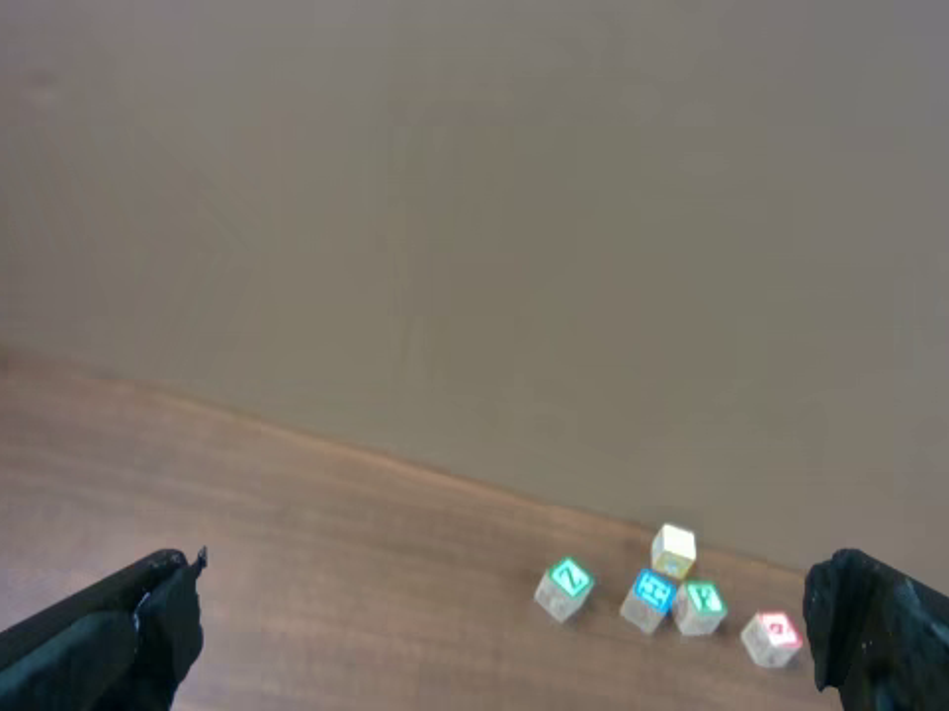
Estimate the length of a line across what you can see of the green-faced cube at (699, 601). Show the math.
Actual size ≈ 4.1 cm
Opposite edges: (699, 581), (699, 634)
Apparent size = 634 - 581 = 53 px
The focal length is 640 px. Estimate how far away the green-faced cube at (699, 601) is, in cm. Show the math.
Distance = focal length × actual size / apparent size = 640 × 4.1 / 53 = 49.5 cm
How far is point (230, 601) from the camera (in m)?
0.436
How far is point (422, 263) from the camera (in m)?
0.501
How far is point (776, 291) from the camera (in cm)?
48.4
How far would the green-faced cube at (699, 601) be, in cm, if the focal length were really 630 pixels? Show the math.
Distance = focal length × actual size / apparent size = 630 × 4.1 / 53 = 48.7 cm
